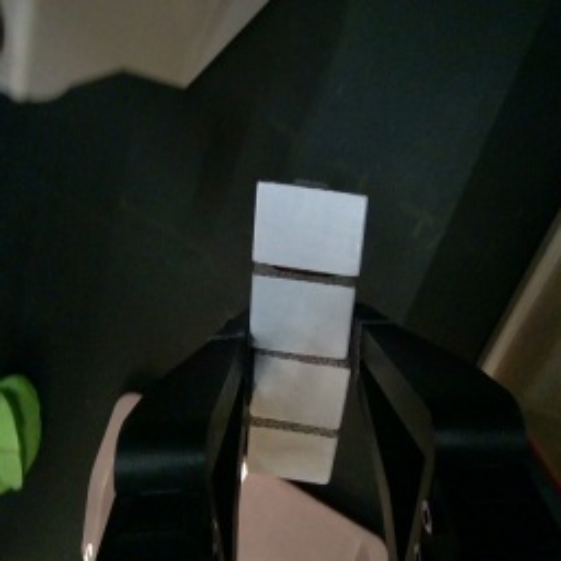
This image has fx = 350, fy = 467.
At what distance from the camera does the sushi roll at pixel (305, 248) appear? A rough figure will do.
11 cm
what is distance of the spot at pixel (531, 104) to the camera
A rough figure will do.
18 cm
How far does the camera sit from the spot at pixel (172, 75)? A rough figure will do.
20 cm
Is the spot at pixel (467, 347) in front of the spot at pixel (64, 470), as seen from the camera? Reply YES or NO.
YES
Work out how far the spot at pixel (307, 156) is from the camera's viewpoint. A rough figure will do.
20 cm
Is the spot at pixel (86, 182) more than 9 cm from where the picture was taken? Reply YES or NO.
YES
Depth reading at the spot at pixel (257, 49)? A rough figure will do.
19 cm
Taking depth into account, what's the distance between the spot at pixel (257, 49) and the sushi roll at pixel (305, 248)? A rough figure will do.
12 cm
